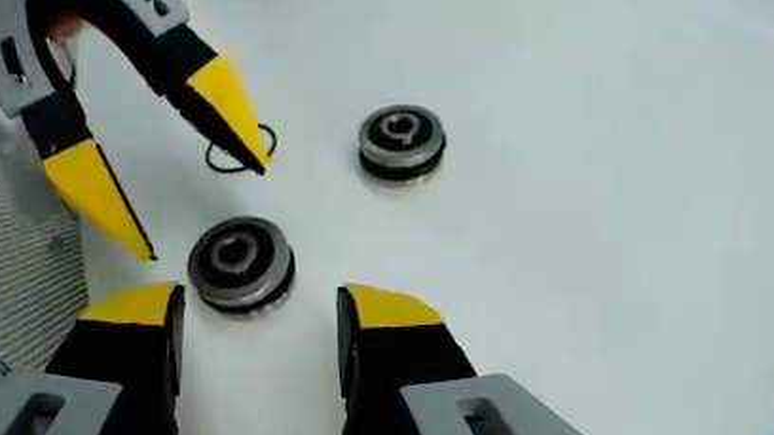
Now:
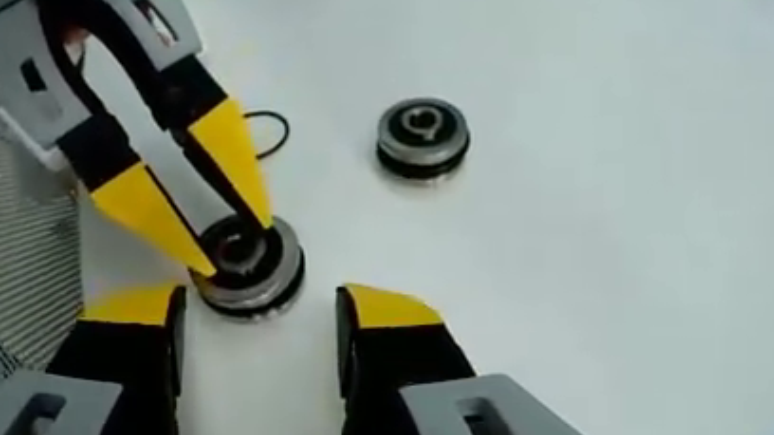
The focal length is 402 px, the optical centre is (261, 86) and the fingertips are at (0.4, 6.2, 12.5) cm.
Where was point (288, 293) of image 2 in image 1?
[280, 291]
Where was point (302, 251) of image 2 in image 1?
[292, 251]
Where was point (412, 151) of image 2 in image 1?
[391, 155]
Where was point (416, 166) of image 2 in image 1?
[396, 169]
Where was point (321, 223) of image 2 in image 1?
[309, 225]
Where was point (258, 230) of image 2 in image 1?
[251, 233]
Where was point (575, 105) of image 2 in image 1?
[551, 103]
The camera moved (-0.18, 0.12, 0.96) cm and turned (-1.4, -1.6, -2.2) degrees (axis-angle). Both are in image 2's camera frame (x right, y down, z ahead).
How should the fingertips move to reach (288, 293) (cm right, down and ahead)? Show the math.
Same point in image 1: (280, 291)
Lens distortion: too large to triangulate
Depth ≈ 12.6 cm
Right of the camera ≈ 0.9 cm
Down from the camera ≈ 7.2 cm
From the fingertips = (right, down, depth) - fingertips = (0.9, 7.2, 12.6) - (0.4, 6.2, 12.5) = (0.5, 1.0, 0.1) cm
Would the fingertips close on that exact spot? yes
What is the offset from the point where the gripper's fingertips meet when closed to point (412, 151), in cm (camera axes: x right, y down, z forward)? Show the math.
Same point in image 1: (391, 155)
Lens distortion: too large to triangulate
Depth ≈ 15.6 cm
Right of the camera ≈ 6.2 cm
Down from the camera ≈ 2.7 cm
From the fingertips = (right, down, depth) - fingertips = (6.2, 2.7, 15.6) - (0.4, 6.2, 12.5) = (5.8, -3.5, 3.1) cm
Would the fingertips close on that exact spot? no
